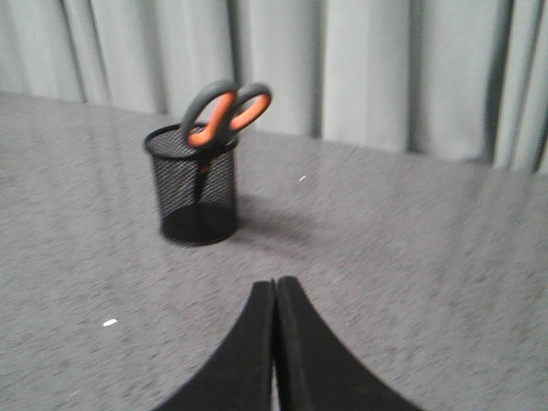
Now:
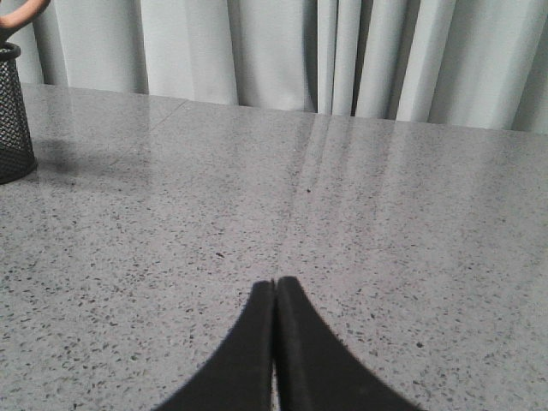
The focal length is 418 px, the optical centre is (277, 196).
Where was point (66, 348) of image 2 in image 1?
out of view
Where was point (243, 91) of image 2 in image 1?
[415, 137]
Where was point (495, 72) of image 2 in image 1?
out of view
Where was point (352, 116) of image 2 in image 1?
[535, 170]
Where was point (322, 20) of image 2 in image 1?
[512, 70]
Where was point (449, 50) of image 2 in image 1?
out of view
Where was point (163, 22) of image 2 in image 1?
[344, 76]
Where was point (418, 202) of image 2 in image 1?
out of view
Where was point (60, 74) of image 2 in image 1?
hidden
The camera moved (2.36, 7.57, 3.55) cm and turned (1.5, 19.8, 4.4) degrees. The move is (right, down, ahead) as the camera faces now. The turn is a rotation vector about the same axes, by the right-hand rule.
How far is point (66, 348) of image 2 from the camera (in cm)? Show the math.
In image 1: out of view, so can't triangulate
Depth by eye ~ 19.7 cm
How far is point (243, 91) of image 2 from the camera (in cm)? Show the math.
In image 1: (415, 137)
Lens distortion: small
With the camera's turn undone = (415, 137) rotated by (-1.5, -19.8, -4.4) degrees = (262, 146)
Parallax in y = 146 - 91 = 55 px
Pixels from centre = 146 - 196 = -50 px
Depth = (focal length * move down - pixels from centre * move ahead) / parallax = (418 * 7.57 - (-50) * 3.55) / 55 = (3164.26 - (-177.5)) / 55 = 3341.76 / 55 = 60.8 cm
